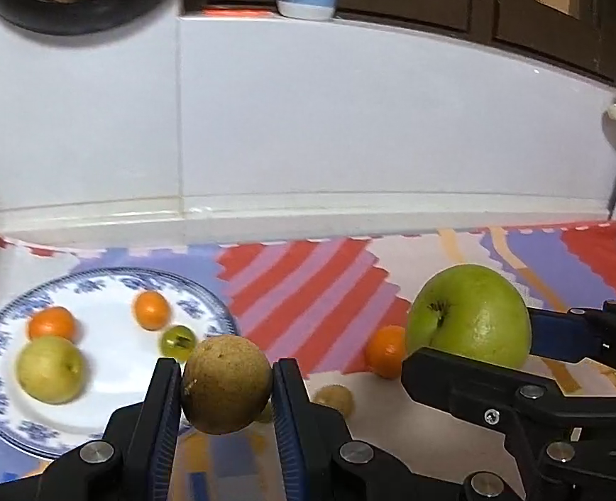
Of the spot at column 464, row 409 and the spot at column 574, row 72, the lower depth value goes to the spot at column 464, row 409.
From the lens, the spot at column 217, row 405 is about 10.7 cm away.
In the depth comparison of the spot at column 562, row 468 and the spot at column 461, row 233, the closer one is the spot at column 562, row 468.
